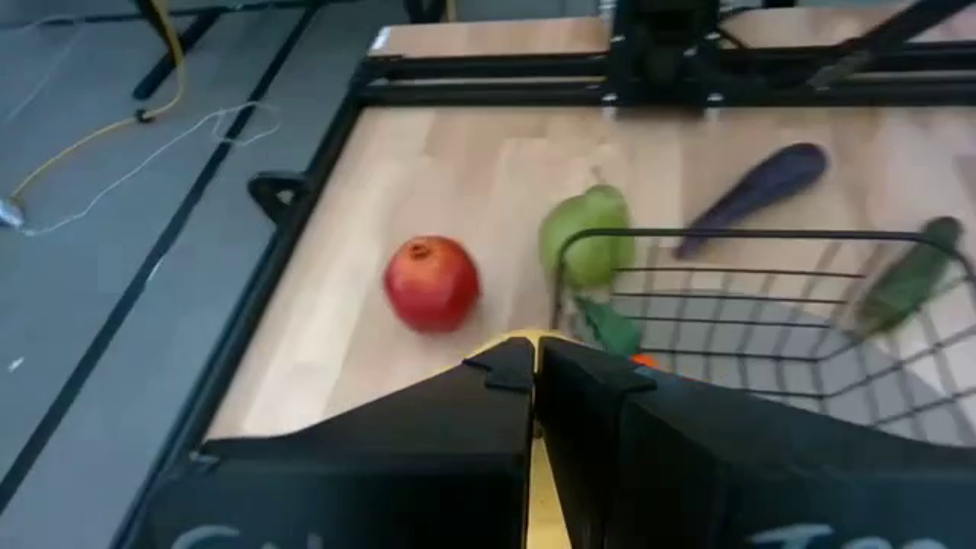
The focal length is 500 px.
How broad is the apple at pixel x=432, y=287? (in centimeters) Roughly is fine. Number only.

7

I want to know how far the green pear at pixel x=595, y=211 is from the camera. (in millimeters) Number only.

369

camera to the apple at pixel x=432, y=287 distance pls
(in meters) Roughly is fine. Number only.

0.37

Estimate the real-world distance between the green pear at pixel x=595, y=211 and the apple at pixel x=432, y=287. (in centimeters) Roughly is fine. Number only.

13

